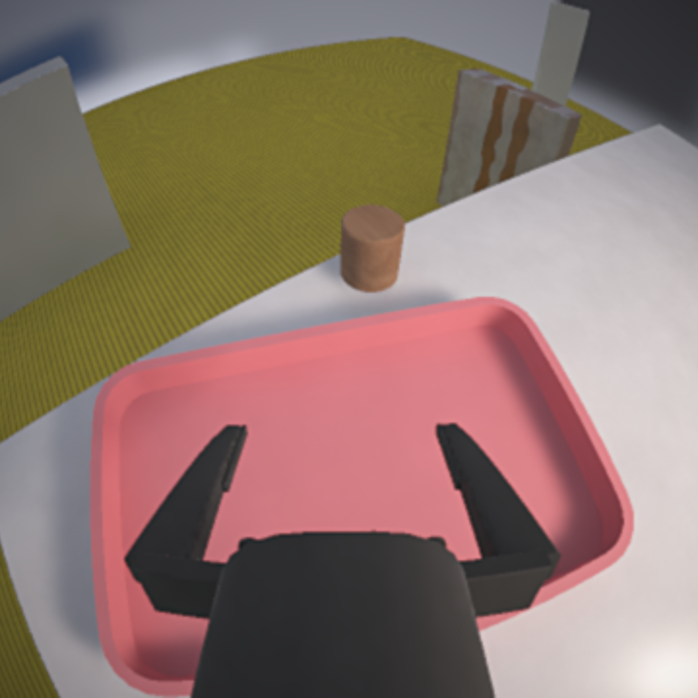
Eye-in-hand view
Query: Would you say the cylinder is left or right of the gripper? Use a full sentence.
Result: To reach the cylinder, the hand has to go right.
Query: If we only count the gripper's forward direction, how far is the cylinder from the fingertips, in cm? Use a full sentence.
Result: The axial distance from the jaws to the cylinder is 15.0 cm.
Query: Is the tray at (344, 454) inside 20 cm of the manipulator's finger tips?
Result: yes
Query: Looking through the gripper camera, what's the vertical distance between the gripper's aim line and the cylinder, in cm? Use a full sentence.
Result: In the wrist camera image, the vertical offset of the cylinder from the gripper's pointing line is 4.1 cm up.
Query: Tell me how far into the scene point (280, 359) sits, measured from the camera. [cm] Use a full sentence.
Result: Point (280, 359) is at a depth of 25.7 cm.
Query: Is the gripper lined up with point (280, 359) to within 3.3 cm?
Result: no
